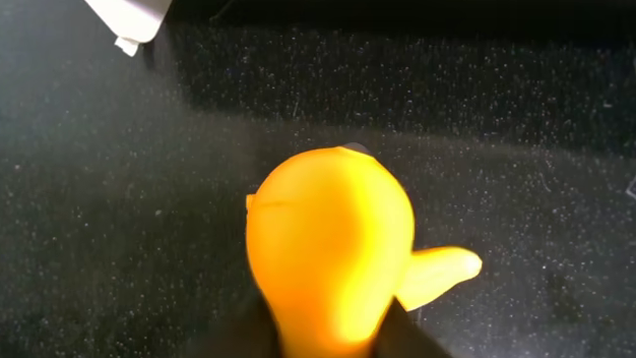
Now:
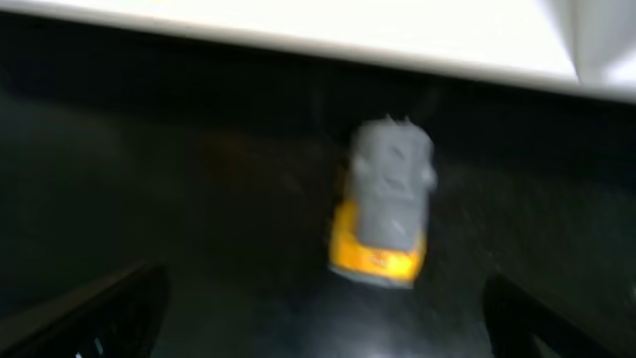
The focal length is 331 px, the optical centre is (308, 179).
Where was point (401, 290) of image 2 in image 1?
out of view
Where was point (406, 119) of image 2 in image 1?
out of view
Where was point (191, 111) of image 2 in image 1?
[470, 106]
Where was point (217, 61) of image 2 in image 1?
[488, 46]
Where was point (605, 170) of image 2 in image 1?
out of view
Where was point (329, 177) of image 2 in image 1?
out of view
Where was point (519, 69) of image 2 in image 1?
out of view
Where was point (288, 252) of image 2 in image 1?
out of view
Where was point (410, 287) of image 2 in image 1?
out of view
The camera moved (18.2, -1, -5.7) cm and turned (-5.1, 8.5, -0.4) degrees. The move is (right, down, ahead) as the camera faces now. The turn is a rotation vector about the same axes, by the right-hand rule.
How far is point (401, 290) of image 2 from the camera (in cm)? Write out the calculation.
Same point in image 1: out of view, so can't triangulate
Depth ≈ 24.8 cm
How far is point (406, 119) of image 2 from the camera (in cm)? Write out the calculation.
Same point in image 1: out of view, so can't triangulate
Depth ≈ 28.9 cm
